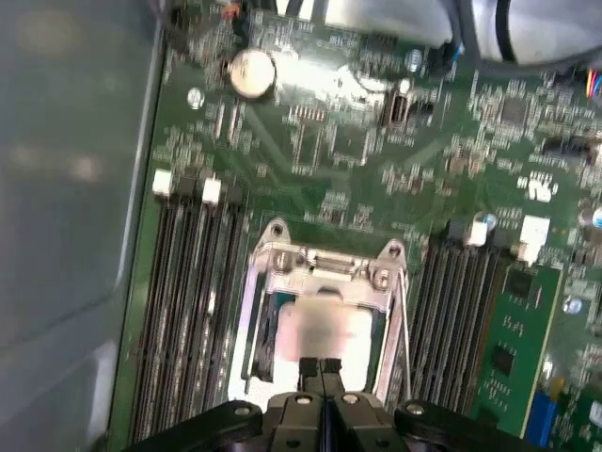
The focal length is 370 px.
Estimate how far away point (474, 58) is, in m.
0.152
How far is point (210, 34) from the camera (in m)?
0.166
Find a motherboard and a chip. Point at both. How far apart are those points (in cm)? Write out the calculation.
Motherboard: at (371, 206), depth ≈ 17.4 cm
Chip: at (514, 108), depth ≈ 17.4 cm
Offset in the image plane ≈ 8.2 cm
Depth offset = 17.4 - 17.4 = 0.0 cm
Total distance = √(offset in the image plane² + depth offset²) = √(8.2² + 0.0²) = 8.2 cm
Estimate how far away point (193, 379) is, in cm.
17.4
